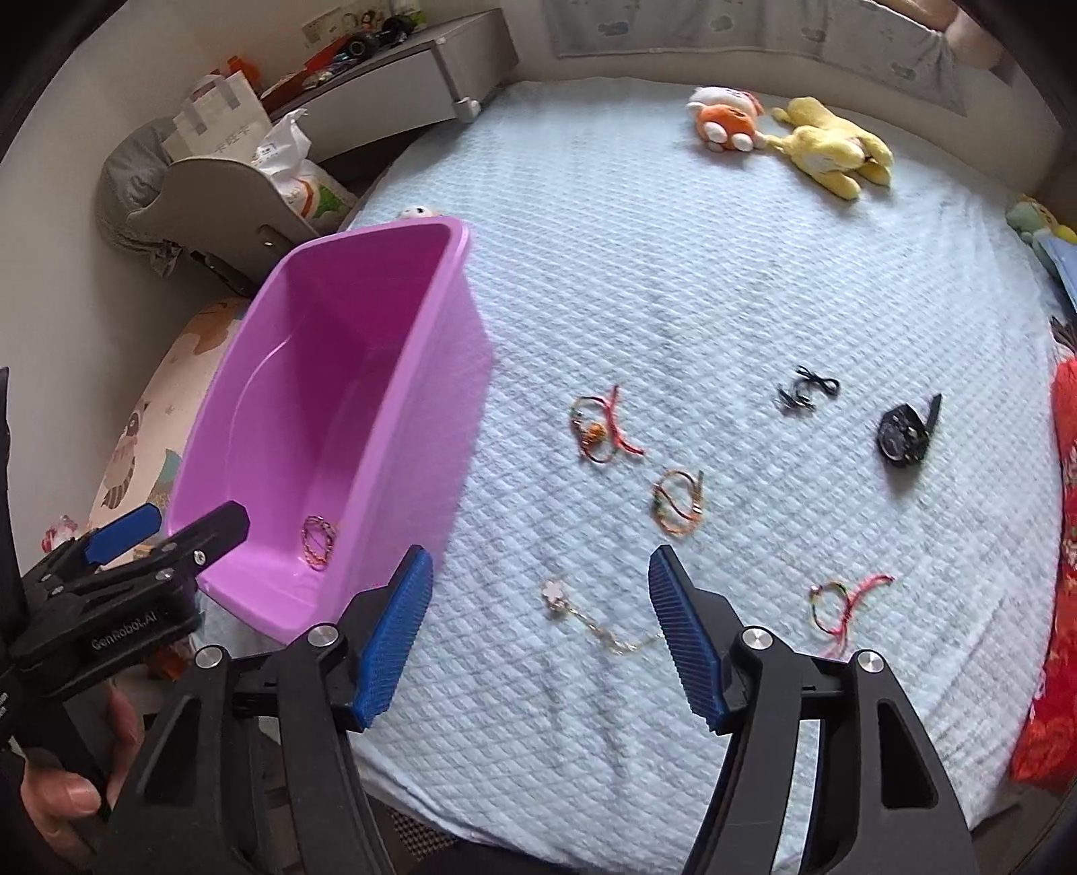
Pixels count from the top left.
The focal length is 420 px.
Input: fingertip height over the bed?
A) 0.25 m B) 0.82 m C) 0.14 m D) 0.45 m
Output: A) 0.25 m
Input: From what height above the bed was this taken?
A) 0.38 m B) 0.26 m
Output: A) 0.38 m
